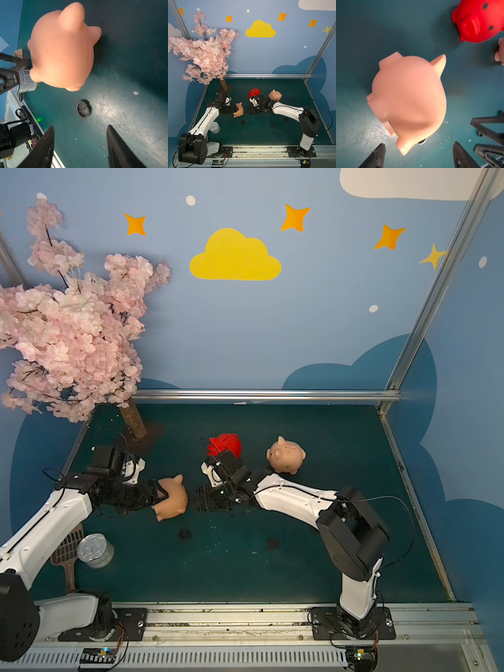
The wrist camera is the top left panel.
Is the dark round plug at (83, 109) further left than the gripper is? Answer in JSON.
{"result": false}
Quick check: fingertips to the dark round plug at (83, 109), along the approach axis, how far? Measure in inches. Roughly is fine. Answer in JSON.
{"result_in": 4}
